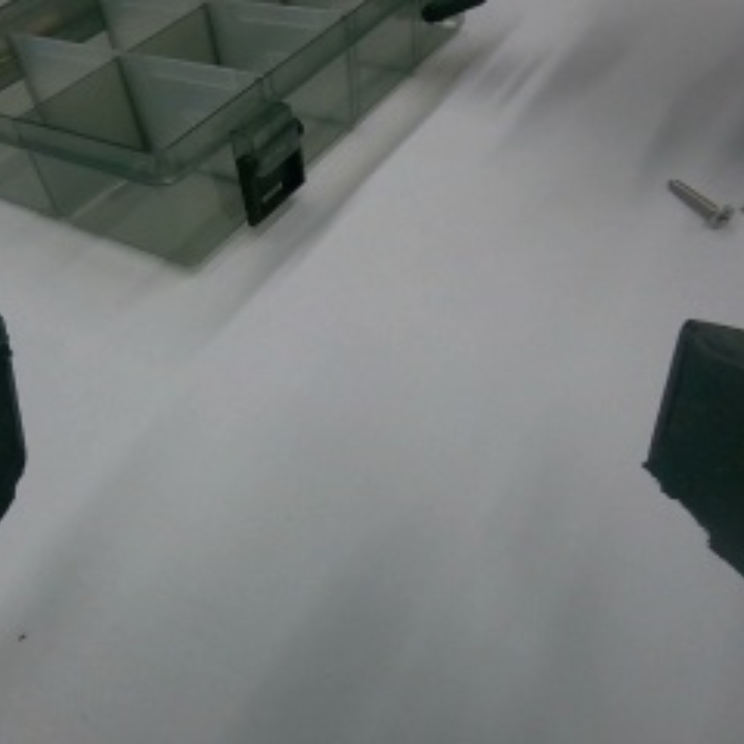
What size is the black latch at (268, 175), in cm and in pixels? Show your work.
True span ≈ 3.2 cm
Edges: (268, 110), (268, 215)
Span in pixels = 215 - 110 = 105 px
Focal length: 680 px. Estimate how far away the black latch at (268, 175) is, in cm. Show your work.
Depth = focal length · true span / span in pixels = 680 · 3.2 / 105 = 20.7 cm
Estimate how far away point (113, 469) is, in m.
0.166
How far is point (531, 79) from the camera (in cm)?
26.9
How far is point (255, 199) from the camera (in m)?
0.208
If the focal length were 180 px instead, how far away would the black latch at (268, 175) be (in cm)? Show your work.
Depth = focal length · true span / span in pixels = 180 · 3.2 / 105 = 5.5 cm
